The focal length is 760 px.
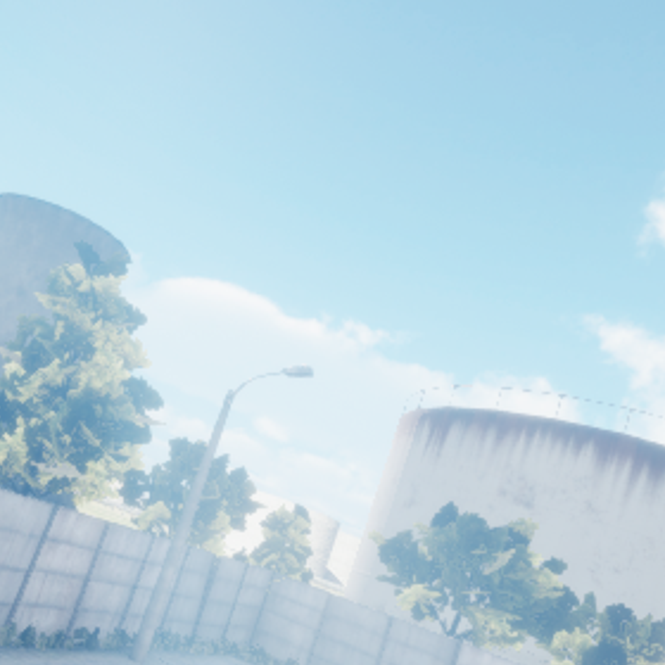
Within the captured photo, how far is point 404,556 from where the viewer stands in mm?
34814

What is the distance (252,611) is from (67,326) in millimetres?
17585

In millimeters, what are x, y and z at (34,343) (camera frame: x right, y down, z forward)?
(-8836, 345, 21242)

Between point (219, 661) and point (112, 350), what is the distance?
12555mm

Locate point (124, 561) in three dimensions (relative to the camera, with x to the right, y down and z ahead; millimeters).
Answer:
(-6714, 7427, 22998)

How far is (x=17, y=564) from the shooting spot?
18.2 meters

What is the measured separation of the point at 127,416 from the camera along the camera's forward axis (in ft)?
71.7

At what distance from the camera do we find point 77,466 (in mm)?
21379

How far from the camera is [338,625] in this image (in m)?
33.3

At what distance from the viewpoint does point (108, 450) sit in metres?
21.3

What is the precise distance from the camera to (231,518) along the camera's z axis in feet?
119

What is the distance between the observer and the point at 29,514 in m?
18.2

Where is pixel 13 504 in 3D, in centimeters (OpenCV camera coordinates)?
(-804, 435, 1759)

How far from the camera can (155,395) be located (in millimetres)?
23180
